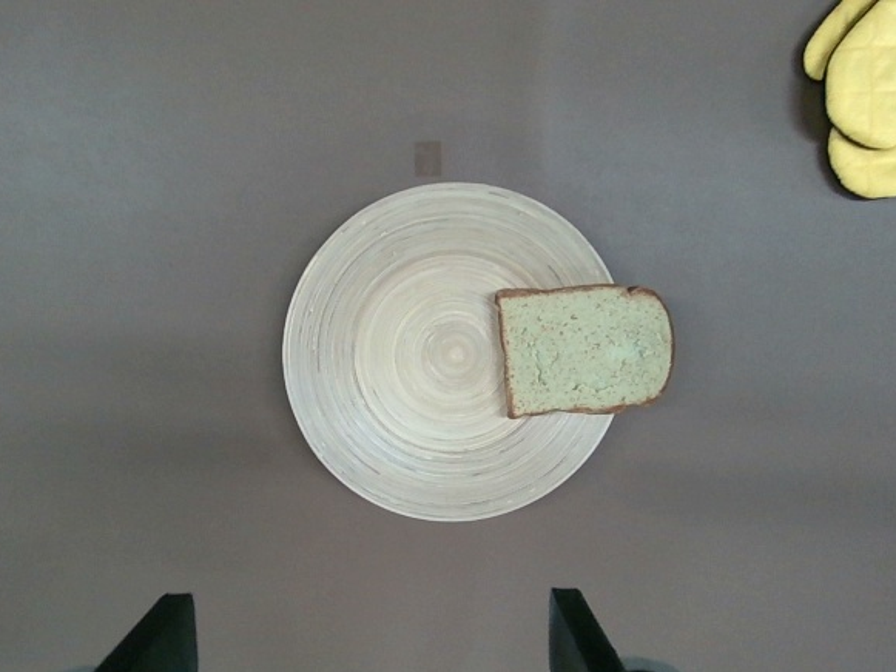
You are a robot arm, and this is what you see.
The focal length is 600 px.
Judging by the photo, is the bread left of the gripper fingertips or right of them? right
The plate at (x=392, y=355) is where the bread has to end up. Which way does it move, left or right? left
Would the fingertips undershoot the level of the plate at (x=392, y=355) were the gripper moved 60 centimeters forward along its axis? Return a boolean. false
